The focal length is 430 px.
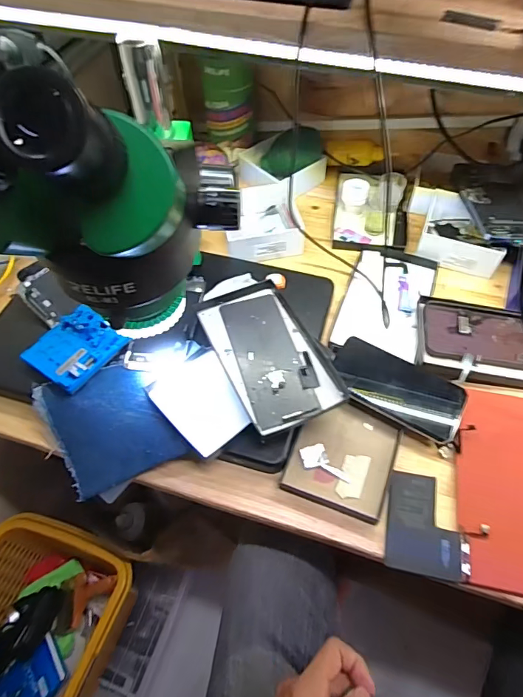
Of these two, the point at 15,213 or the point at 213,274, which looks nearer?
the point at 15,213

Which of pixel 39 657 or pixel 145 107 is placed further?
pixel 39 657

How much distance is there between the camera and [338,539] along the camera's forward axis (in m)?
0.39

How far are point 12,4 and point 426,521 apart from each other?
22.71 inches

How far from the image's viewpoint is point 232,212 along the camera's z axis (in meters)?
0.32

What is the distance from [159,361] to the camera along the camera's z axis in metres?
0.47

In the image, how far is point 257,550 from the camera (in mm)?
474

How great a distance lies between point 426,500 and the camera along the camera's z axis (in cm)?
40.3

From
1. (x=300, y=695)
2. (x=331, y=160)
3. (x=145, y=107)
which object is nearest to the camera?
(x=300, y=695)

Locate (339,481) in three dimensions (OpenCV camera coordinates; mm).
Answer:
(77, 130, 419)

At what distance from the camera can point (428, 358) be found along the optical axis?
47.3cm

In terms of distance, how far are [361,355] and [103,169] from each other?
0.35 meters

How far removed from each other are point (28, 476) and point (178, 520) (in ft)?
0.89

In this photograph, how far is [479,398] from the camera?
1.472 feet

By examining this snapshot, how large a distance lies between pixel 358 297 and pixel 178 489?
0.32 m

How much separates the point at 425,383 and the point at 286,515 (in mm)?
199

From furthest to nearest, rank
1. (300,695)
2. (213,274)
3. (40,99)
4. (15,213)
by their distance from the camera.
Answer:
(213,274) > (300,695) > (15,213) > (40,99)

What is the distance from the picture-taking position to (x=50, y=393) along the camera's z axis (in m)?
0.46

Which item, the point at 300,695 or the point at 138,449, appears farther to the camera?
the point at 138,449

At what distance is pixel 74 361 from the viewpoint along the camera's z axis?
18.16 inches

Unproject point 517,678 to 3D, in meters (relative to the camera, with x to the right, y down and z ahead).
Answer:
(0.292, 0.376, 0.478)

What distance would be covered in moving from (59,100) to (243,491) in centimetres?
35.4

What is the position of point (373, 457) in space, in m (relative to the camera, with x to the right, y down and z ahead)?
(0.114, 0.111, 0.433)
